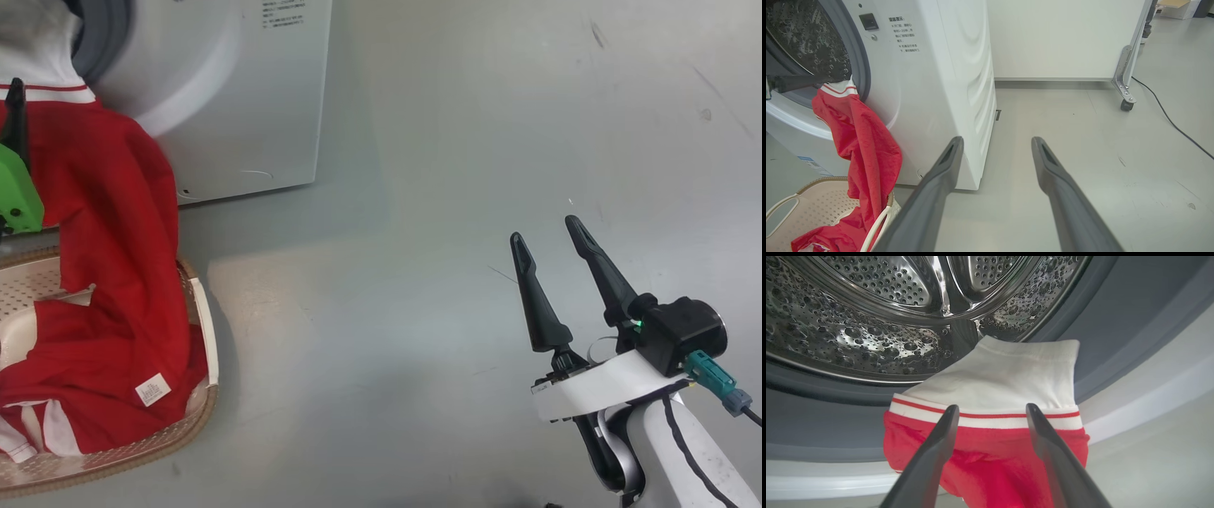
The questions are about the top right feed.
- closest between the boxy washing machine @ (933,87) and the surface at (1095,31): the boxy washing machine @ (933,87)
- larger camera distance the surface at (948,23) or the surface at (1175,75): the surface at (1175,75)
- the surface at (829,111) depth estimate: 14.0 in
- the surface at (933,145) observed depth: 15.0 in
- more remote of the surface at (1173,50) and the surface at (844,205): the surface at (1173,50)
- the boxy washing machine @ (933,87) to the surface at (933,145) straight line: 5.7 in
- the surface at (1173,50)–the surface at (1175,75) distance: 19.6 in
- the surface at (844,205) / the surface at (948,23) distance: 22.3 in
